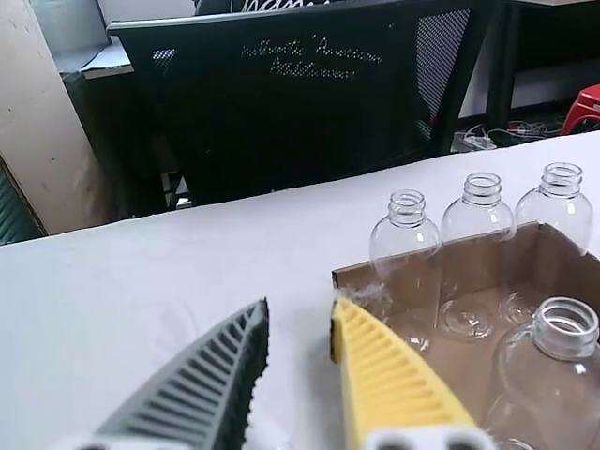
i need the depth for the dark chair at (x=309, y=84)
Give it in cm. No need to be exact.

54

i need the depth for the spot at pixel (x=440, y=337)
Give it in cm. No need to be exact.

28

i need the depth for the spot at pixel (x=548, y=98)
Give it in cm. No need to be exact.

222

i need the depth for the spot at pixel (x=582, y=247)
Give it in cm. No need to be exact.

26

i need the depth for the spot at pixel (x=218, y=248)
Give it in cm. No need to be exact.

41

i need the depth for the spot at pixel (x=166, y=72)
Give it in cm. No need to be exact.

52

